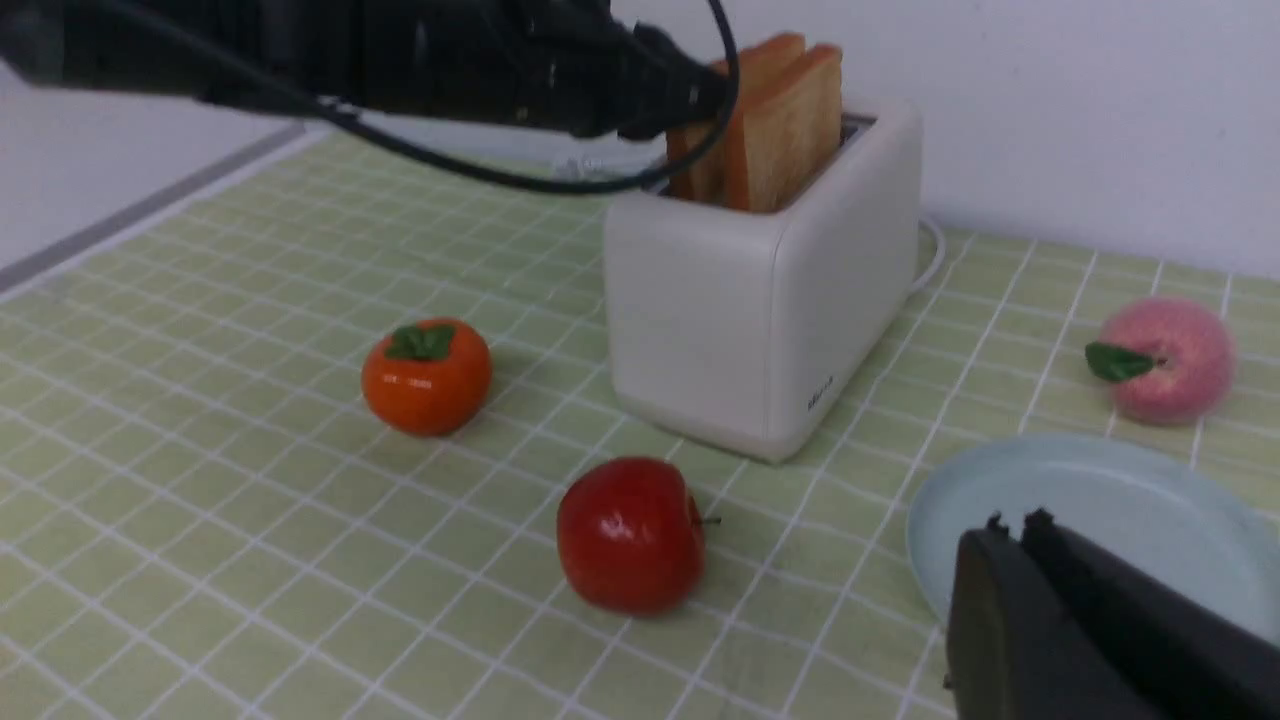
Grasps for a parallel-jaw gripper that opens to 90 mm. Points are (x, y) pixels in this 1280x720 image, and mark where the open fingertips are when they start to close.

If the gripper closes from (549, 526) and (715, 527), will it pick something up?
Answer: Yes

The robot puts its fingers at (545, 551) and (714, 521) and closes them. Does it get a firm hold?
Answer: Yes

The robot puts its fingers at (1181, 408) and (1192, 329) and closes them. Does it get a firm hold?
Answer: Yes

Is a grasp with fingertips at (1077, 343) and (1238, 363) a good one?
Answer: Yes

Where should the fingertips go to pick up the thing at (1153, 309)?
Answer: [[1079, 344], [1242, 369]]

